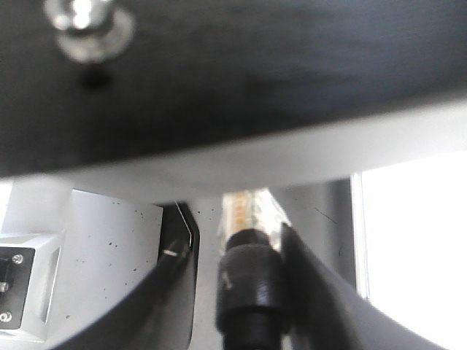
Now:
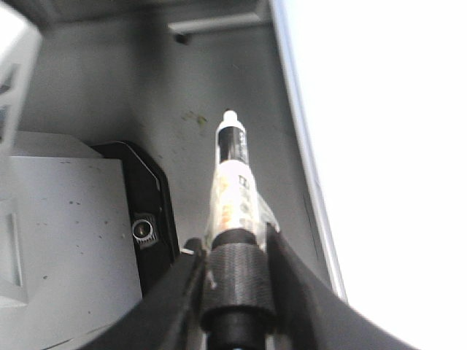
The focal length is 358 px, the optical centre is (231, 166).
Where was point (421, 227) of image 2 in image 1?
out of view
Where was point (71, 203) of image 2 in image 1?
[110, 244]
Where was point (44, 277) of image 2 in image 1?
[67, 316]
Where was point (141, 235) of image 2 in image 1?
hidden
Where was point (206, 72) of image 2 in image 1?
hidden
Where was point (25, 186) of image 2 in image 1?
[77, 221]
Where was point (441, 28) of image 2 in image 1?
out of view
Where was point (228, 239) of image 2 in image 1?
moved
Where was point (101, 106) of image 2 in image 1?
hidden
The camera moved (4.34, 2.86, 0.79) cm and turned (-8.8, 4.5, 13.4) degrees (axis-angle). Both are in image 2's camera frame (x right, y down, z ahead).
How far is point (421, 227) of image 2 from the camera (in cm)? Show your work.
Same point in image 1: out of view, so can't triangulate
Depth by eye ≈ 33.8 cm
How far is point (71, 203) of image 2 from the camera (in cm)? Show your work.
Same point in image 1: (110, 244)
Lens distortion: small
Corrected for the turn = (110, 244) rotated by (8.8, -4.5, -13.4) degrees = (97, 219)
Parallax in x = 97 - 71 = 26 px
Pixels from centre = 97 - 231 = -134 px
Depth = (focal length · move right - pixels from centre · move ahead) / parallax = (358 · 4.34 - (-134) · 0.79) / 26 = (1553.72 - (-105.86)) / 26 = 1659.58 / 26 = 63.8 cm
